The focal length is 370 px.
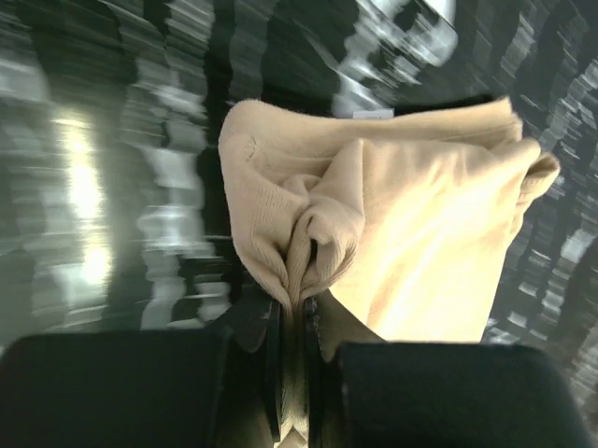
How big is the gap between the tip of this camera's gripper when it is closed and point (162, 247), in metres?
0.093

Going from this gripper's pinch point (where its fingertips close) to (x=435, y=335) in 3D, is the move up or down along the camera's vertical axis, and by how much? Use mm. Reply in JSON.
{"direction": "down", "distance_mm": 52}

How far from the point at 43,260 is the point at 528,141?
0.276 meters

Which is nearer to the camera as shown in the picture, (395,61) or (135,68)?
(135,68)

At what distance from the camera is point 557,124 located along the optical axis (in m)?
0.240

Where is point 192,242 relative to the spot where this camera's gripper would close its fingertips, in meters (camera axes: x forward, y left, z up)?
(0.057, 0.059, 0.011)

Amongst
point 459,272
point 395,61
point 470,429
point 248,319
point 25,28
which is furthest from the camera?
point 459,272

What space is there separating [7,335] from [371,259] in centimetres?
20.4

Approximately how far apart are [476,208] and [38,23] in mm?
231

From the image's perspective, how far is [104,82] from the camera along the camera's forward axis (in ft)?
0.532

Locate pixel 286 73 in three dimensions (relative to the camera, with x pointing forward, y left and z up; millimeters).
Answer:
(182, 7, 77)

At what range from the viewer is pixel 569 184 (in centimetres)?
26.7

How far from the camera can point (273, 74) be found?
0.590 ft

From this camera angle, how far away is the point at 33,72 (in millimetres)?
154

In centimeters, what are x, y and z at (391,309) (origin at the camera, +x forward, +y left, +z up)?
(20.8, -5.2, -4.7)

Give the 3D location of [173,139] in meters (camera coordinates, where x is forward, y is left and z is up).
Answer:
(0.180, 0.063, 0.044)

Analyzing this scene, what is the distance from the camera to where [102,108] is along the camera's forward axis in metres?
0.166

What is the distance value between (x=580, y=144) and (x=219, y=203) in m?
0.252

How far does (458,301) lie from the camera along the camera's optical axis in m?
0.237

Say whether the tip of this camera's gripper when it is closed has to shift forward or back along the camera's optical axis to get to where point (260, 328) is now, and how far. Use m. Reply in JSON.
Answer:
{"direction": "back", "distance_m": 0.067}

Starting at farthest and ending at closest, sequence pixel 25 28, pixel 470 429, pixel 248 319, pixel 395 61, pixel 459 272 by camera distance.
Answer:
pixel 459 272 → pixel 395 61 → pixel 25 28 → pixel 248 319 → pixel 470 429

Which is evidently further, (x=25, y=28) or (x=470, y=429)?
(x=25, y=28)

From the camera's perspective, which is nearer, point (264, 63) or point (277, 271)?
point (277, 271)

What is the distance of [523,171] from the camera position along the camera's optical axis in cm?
20.9

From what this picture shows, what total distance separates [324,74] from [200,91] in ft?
0.207

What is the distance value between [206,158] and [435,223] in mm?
129

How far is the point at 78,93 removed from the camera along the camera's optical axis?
0.530 ft
